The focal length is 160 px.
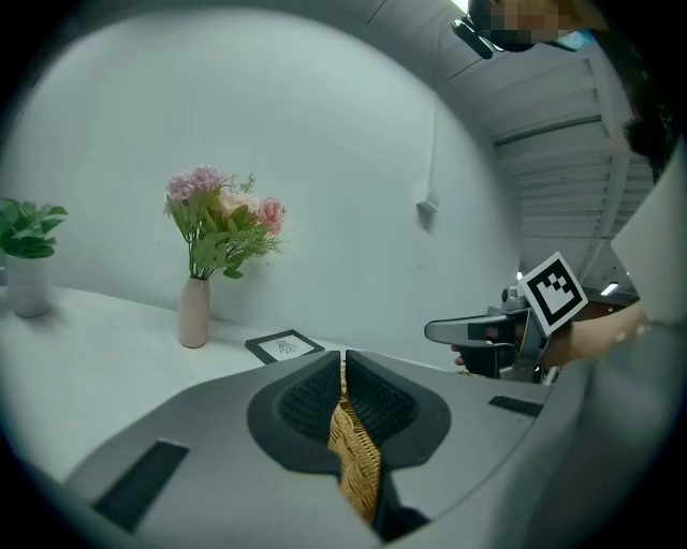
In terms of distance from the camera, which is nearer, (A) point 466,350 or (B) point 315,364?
(B) point 315,364

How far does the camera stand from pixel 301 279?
446 mm

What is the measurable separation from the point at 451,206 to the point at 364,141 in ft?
1.796

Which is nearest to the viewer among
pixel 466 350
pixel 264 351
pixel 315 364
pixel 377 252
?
pixel 315 364

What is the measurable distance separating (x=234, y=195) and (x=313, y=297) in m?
0.327

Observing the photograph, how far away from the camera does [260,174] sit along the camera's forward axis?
1.206ft

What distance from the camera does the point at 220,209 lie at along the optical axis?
0.676ft

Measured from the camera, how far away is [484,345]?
0.464 feet

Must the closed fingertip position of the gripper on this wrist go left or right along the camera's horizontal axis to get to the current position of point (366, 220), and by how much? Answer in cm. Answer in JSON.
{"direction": "right", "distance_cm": 6.5}

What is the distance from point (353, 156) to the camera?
1.546 feet

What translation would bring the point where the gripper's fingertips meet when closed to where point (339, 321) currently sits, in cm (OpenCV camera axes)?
(-2.3, 9.9, 39.7)

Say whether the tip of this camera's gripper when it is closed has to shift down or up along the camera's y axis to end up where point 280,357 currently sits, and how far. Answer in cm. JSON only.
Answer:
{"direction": "down", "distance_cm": 12.0}

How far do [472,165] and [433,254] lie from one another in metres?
0.839

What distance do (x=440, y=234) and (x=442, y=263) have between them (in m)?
0.138

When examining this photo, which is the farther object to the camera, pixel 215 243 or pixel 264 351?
pixel 264 351

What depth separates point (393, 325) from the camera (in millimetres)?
605

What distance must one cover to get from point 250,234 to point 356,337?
1.505ft

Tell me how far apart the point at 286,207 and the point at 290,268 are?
16.8 centimetres

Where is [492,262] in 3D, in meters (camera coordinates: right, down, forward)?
(1.165, -0.091, 1.021)

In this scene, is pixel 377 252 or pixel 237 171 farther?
pixel 377 252

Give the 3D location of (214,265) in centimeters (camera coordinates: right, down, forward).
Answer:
(-22.8, -1.5, 24.1)

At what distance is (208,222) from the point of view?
7.88 inches

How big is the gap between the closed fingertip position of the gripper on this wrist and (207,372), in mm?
265

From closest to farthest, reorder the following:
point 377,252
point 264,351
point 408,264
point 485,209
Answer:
point 264,351 → point 377,252 → point 408,264 → point 485,209

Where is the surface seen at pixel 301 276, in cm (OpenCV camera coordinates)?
(-12.1, 0.7, 44.5)

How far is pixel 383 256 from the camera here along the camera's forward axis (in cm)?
55.5

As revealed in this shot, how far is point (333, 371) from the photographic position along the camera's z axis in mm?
94
